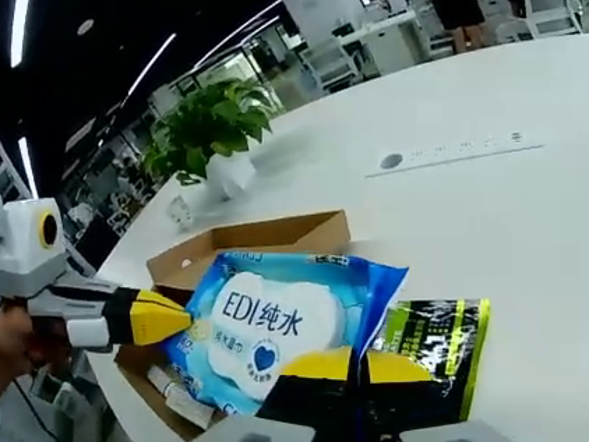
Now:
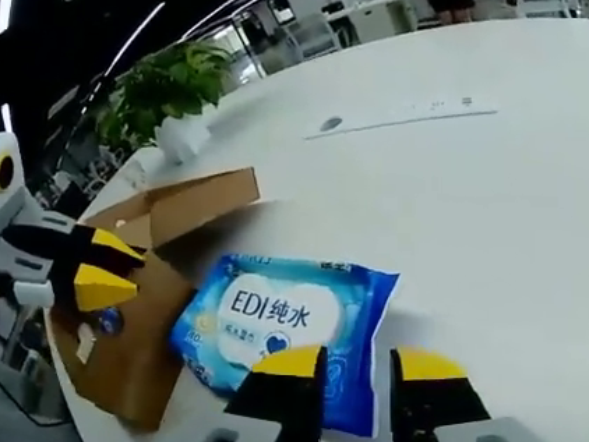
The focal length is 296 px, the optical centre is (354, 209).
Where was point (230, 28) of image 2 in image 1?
[241, 56]
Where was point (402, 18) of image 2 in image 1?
[414, 38]
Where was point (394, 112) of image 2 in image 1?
[449, 148]
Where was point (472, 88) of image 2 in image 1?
[510, 119]
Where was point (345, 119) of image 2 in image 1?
[405, 156]
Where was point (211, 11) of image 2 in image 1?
[221, 40]
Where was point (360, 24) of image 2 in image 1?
[374, 46]
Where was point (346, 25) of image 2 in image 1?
[359, 48]
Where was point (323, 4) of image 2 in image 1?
[332, 28]
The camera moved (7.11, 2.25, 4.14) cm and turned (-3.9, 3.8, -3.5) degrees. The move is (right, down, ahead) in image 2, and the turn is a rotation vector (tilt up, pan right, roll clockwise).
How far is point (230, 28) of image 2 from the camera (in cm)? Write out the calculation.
Match in image 1: (241, 56)
Lens distortion: too large to triangulate
Depth by eye ≈ 480.1 cm
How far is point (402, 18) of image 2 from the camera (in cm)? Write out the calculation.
Match in image 1: (414, 38)
Lens distortion: too large to triangulate
Depth by eye ≈ 268.0 cm
